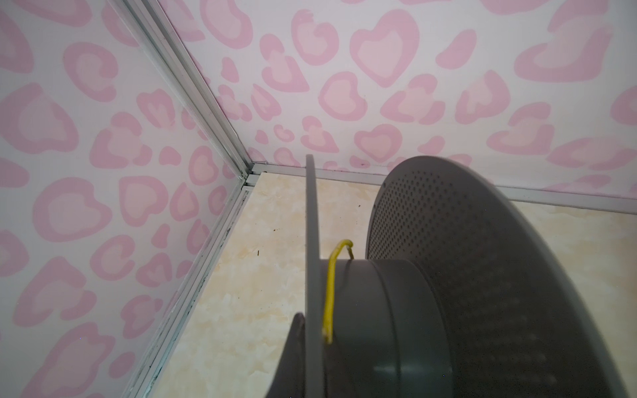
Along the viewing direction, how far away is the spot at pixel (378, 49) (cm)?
25.7 cm
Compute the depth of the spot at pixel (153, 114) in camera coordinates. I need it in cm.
33.4 cm
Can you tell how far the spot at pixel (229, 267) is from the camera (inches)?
14.3 in
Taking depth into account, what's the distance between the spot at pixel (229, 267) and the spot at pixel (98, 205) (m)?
0.189 m
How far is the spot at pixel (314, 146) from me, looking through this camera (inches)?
16.2 in
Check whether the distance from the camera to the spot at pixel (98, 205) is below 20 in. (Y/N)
Y
